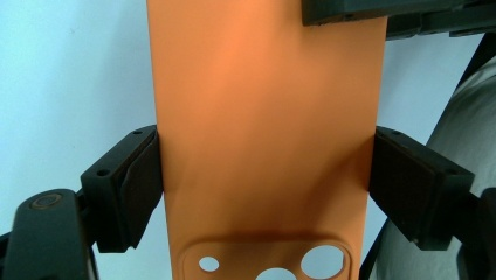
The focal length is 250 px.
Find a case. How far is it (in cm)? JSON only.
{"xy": [263, 117], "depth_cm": 7.9}
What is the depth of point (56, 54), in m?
0.153
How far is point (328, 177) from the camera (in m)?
0.086
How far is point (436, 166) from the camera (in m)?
0.065
